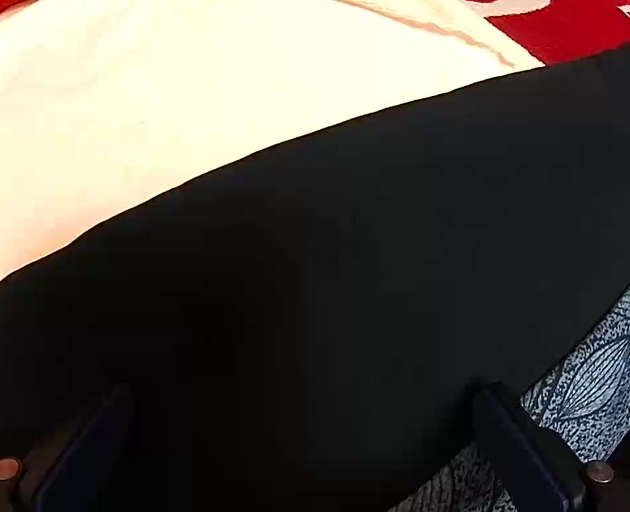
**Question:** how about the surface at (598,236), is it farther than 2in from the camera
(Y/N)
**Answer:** Y.

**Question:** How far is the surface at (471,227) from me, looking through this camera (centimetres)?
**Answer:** 12.8cm.

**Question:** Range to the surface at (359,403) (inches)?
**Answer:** 4.3in.

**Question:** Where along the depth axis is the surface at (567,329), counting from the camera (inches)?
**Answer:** 4.5in.

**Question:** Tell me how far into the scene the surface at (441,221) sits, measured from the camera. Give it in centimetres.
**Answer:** 12.9cm.

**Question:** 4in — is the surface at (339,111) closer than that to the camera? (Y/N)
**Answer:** N.

